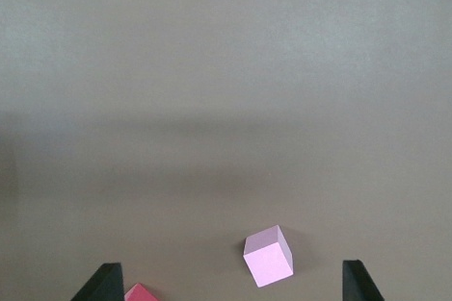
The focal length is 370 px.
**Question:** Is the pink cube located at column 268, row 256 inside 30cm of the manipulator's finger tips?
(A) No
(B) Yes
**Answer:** A

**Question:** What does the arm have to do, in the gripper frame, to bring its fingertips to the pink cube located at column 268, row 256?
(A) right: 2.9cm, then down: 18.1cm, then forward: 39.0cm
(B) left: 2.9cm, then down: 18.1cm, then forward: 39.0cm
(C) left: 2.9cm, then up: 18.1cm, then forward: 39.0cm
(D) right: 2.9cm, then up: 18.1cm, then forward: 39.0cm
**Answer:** A

